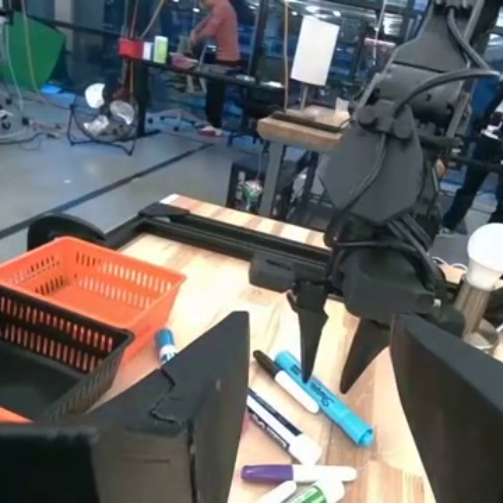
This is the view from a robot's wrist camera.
Quick check: is the blue marker @ (333, 407) within 0.54 metres of the fingertips on the gripper, as the crow flies? Answer yes or no.
=> yes
Could you check if the black slatted bin @ (20, 351) is to the left or right of the orange bin @ (119, 291) in this image?
=> left
Hey, in this wrist-cam shot, is the blue marker @ (333, 407) down or up from the orange bin @ (119, 291)?
=> down
